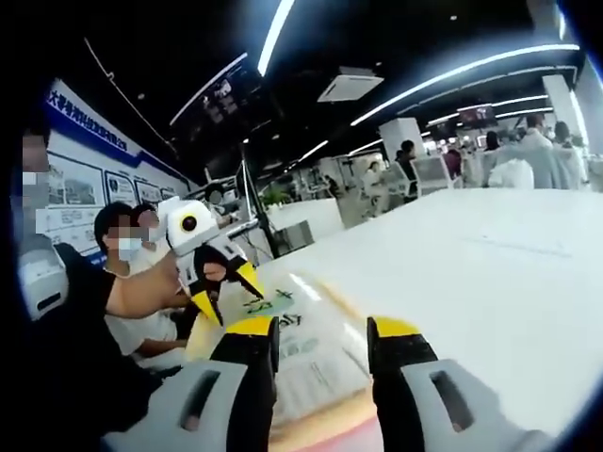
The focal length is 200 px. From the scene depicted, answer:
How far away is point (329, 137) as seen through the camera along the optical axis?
15.730 feet

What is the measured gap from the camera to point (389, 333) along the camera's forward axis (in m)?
0.09

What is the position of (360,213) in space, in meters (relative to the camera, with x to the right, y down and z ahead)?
(0.836, -0.353, 4.382)

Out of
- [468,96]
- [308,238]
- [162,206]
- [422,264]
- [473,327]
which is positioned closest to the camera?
[473,327]

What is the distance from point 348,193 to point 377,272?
481.2 cm

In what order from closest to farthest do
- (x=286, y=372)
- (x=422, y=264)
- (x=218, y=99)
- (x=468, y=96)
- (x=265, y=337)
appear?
(x=265, y=337) → (x=286, y=372) → (x=422, y=264) → (x=218, y=99) → (x=468, y=96)

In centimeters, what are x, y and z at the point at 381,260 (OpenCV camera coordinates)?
(13.2, 7.0, 43.5)

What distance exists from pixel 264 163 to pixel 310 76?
2.85 m

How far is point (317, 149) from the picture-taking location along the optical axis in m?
4.89

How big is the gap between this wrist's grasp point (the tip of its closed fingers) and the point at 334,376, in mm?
68

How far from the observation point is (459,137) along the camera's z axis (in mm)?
2663

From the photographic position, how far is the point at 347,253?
1.753 ft

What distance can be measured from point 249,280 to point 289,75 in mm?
3129

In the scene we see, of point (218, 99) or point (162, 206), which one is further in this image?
point (218, 99)

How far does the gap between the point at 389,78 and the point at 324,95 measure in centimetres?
129.3

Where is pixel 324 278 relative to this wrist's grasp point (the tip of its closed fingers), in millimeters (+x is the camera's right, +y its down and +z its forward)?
(-7, 54, 307)

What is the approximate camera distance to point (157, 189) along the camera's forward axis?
7.681 feet

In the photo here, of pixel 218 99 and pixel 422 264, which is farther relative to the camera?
pixel 218 99

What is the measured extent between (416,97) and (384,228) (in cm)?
467.9

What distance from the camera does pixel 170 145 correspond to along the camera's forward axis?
267.6 centimetres

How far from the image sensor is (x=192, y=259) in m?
0.23

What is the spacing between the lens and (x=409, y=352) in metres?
0.07

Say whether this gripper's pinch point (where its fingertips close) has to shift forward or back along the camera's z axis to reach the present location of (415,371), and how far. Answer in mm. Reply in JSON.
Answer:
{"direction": "back", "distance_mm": 74}

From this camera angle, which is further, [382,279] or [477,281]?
[382,279]

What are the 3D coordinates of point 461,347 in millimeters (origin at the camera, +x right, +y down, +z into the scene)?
(154, 132, 154)

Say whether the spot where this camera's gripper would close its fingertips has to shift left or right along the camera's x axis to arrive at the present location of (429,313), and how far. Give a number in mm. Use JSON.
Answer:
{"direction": "right", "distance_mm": 135}

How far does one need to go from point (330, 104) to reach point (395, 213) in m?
3.80
